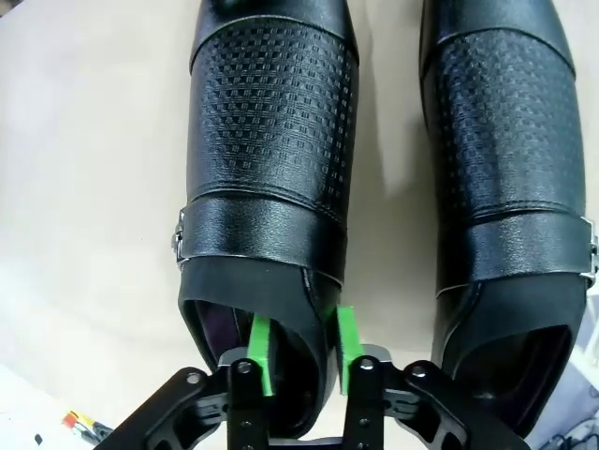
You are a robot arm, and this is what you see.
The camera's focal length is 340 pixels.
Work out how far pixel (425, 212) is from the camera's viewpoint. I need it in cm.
18.6 centimeters
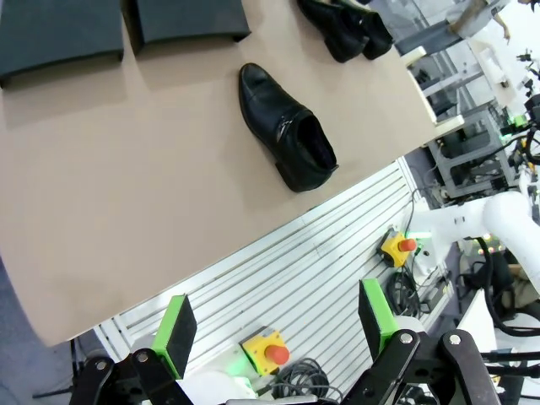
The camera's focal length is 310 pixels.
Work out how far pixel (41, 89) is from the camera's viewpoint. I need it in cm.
37.3 centimeters
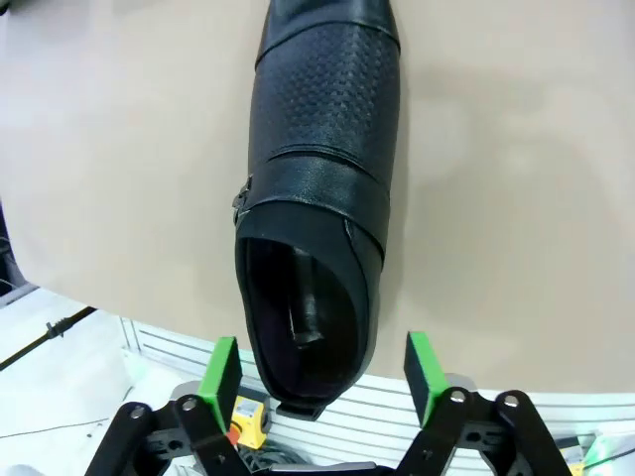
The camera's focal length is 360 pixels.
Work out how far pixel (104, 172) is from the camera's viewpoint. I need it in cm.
29.2 centimeters
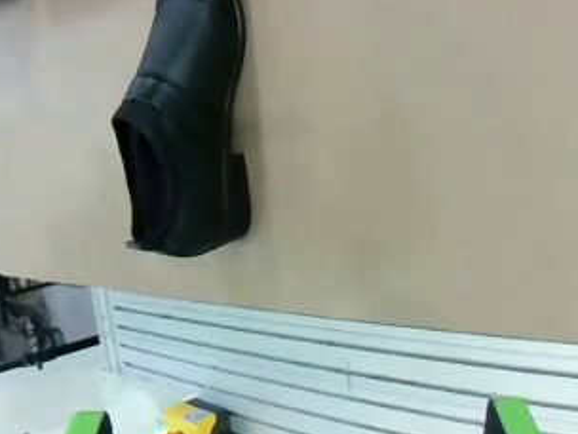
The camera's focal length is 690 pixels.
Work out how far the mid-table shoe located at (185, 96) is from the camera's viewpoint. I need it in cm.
50.7 centimeters
